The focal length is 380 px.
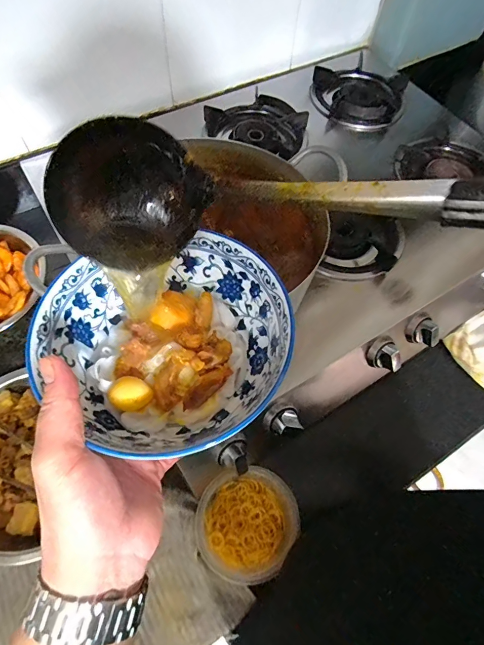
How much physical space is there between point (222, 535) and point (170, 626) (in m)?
0.122

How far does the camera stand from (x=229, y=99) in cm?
77.1

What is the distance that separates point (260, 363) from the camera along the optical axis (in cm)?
28.1

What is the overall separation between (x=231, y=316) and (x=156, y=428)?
0.104 metres

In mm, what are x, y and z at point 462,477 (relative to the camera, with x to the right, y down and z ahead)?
(755, 532, 1285)

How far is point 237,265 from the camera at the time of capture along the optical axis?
0.966 ft

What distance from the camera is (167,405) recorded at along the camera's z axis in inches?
10.26

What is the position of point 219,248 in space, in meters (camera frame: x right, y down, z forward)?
(-0.018, -0.058, 0.294)

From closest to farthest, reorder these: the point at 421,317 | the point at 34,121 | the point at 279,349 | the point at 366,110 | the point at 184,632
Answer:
the point at 279,349 → the point at 184,632 → the point at 421,317 → the point at 34,121 → the point at 366,110

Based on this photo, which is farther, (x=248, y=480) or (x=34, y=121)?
(x=34, y=121)

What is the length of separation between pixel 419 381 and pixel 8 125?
2.788 ft

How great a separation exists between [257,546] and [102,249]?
0.452 m

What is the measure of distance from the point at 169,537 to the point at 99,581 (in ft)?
1.238

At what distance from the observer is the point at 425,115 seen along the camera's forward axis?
2.651 feet

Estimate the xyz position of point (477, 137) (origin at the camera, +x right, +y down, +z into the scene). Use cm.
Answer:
(48.4, -38.0, 77.2)

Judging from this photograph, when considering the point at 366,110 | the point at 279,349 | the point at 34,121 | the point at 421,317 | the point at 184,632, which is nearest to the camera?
the point at 279,349

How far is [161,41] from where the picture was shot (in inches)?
26.19

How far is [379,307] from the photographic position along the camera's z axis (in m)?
0.595

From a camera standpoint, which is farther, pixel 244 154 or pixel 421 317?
pixel 421 317

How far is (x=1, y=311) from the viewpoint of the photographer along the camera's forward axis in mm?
616

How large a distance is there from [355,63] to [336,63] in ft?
0.142

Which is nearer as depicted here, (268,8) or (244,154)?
(244,154)

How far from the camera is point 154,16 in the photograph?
24.74 inches
